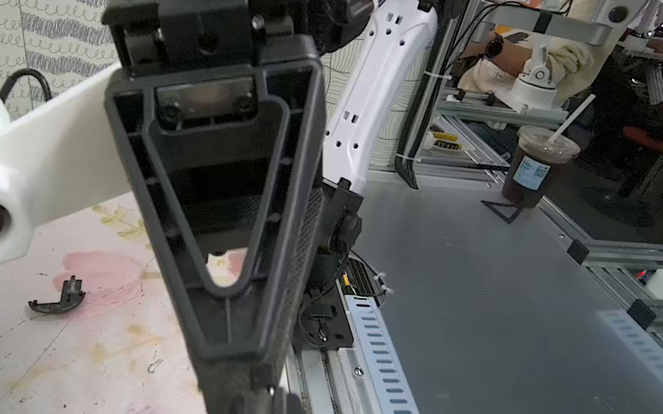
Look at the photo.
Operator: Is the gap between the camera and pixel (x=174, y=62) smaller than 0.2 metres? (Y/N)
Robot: Y
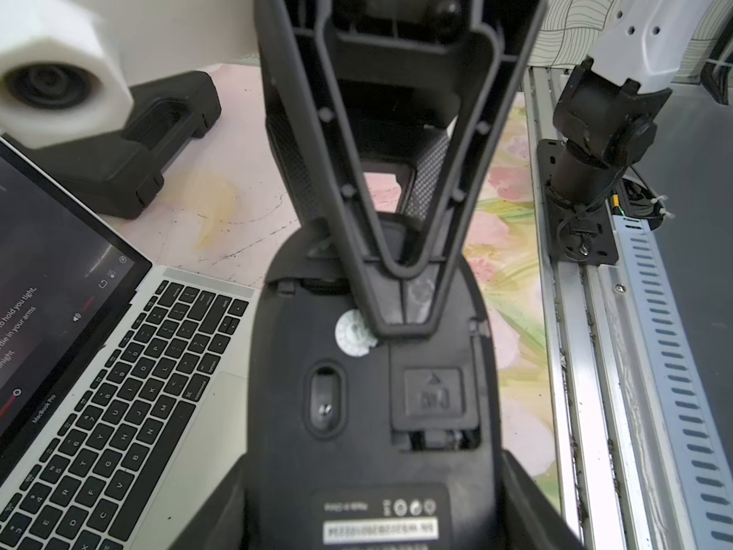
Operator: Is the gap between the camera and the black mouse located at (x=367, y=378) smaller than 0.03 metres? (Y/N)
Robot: N
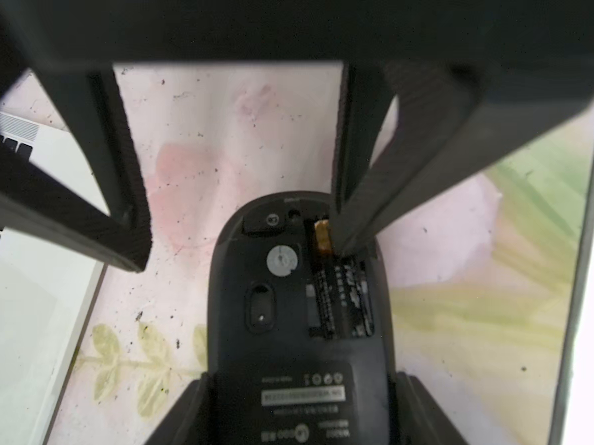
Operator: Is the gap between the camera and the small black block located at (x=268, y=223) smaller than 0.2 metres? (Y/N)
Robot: Y
